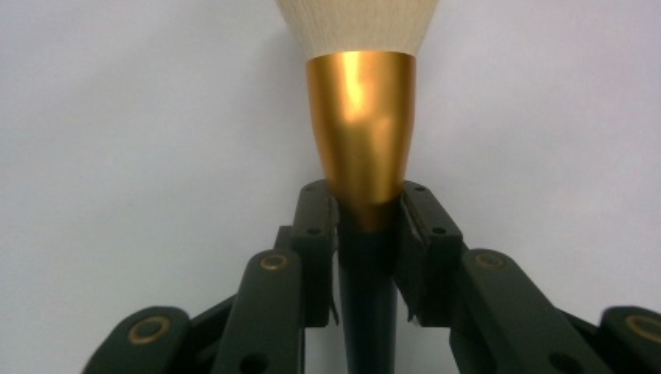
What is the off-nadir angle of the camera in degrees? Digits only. 7
